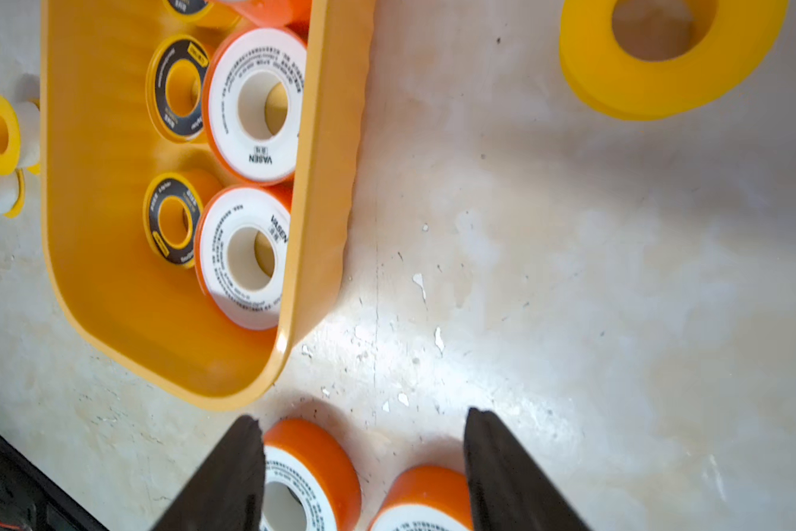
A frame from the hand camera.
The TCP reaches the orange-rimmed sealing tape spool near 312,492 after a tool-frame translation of 0.03 meters to the left, 0.12 meters down and 0.06 meters forward.
